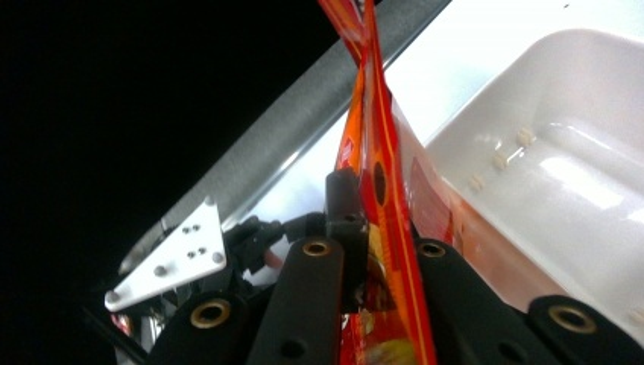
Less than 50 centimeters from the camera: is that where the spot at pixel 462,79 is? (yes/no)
yes
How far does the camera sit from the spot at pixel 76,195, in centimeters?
roughly 104.1 centimeters
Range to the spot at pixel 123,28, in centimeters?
roughly 81.4 centimeters
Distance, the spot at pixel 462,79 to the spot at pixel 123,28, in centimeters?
roughly 84.7 centimeters
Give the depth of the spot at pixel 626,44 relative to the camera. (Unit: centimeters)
roughly 17.3 centimeters
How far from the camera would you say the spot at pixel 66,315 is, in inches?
roughly 49.2 inches
